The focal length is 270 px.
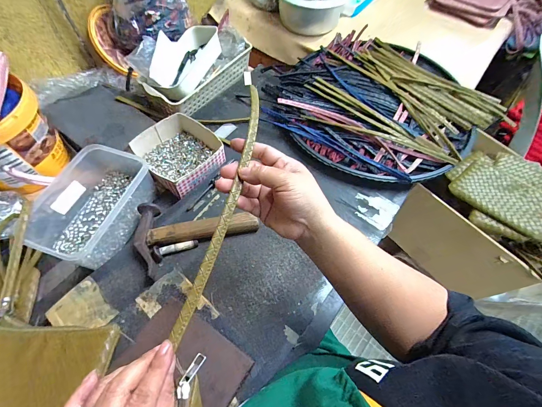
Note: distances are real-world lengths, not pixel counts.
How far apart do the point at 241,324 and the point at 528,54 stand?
152.7 centimetres

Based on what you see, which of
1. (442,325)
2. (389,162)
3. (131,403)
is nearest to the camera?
(131,403)

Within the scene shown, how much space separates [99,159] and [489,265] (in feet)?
2.91

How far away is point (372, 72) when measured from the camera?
2.182ft

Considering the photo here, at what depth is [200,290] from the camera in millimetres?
240

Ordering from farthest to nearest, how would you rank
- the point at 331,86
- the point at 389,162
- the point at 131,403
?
1. the point at 331,86
2. the point at 389,162
3. the point at 131,403

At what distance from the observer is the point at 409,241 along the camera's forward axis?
787 millimetres

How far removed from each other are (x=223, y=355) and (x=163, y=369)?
0.456 feet

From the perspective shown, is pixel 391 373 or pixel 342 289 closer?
pixel 391 373

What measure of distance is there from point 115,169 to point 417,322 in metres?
0.55

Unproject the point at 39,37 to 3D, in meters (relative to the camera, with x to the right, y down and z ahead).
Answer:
(-0.472, -0.339, 0.556)

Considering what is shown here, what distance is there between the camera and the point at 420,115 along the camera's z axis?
60.2 centimetres

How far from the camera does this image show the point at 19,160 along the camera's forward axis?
1.585ft

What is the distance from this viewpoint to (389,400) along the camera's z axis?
185 millimetres

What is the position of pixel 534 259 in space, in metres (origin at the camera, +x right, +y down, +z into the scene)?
(0.570, 0.121, 0.590)

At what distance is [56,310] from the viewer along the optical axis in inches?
15.58

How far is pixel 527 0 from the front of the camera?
37.80 inches

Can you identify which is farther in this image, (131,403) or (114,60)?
(114,60)

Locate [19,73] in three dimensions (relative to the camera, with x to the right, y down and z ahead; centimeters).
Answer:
(-51.6, -26.6, 55.9)

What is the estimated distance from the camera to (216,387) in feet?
1.02

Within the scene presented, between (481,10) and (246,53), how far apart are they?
733mm

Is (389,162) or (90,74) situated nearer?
(389,162)

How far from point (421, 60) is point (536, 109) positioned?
0.47 meters
